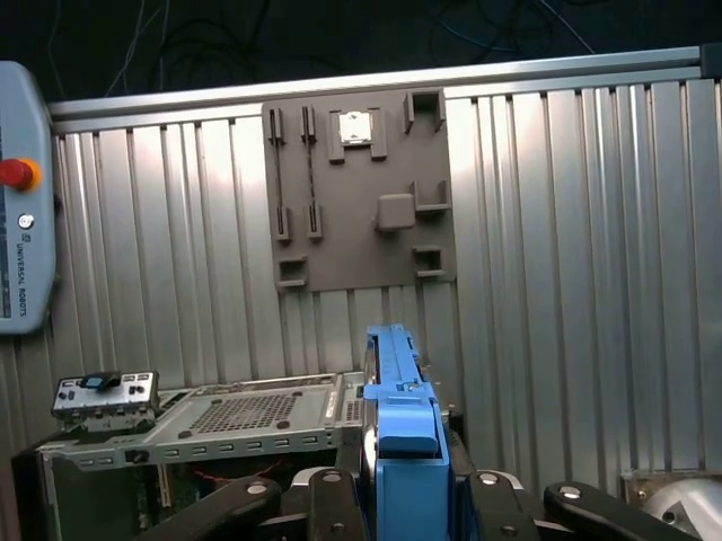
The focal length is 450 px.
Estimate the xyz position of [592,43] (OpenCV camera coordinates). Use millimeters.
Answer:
(692, -695, 1316)

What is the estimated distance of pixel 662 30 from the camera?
131.1cm

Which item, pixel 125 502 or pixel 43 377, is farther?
pixel 43 377

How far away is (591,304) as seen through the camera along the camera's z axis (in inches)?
20.27

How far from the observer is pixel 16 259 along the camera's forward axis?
1.579ft

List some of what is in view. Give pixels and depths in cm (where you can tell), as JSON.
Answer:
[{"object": "open computer case", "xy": [227, 420], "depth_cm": 38.8}, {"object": "disk", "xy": [395, 389]}]

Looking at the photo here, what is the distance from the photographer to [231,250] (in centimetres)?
51.5

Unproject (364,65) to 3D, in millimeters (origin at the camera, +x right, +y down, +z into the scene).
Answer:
(12, -625, 1319)

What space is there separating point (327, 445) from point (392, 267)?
0.223m

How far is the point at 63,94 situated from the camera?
1338 millimetres

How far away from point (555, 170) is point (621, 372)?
0.248 meters

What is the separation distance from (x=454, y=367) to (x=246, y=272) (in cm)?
26.6

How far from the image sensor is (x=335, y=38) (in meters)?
1.313

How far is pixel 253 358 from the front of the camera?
0.520 metres

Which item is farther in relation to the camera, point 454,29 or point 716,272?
point 454,29

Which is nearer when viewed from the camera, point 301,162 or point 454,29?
point 301,162

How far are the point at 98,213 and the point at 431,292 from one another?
397 millimetres

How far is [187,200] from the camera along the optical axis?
0.514m
